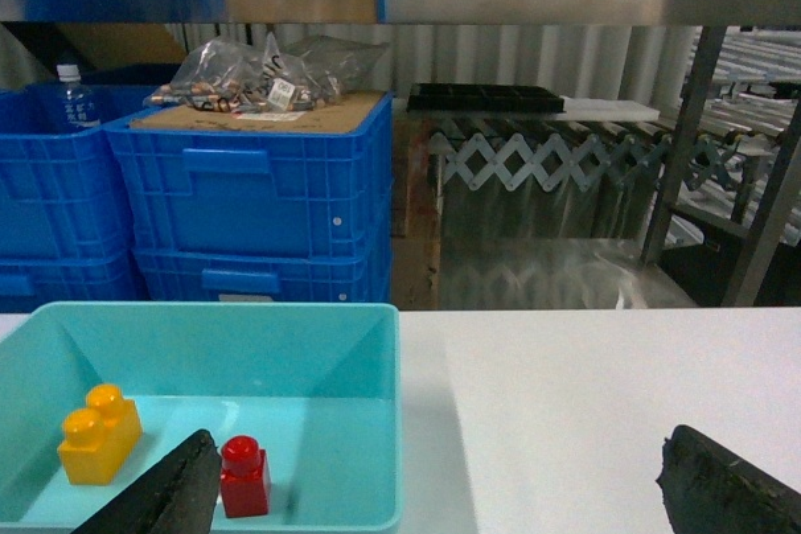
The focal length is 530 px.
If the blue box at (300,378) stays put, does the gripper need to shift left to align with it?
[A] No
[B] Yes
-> B
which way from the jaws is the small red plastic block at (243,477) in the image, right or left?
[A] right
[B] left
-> B
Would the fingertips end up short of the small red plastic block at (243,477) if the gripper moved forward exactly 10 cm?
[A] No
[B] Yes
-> B
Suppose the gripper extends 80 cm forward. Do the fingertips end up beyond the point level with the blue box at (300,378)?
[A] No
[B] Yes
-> B
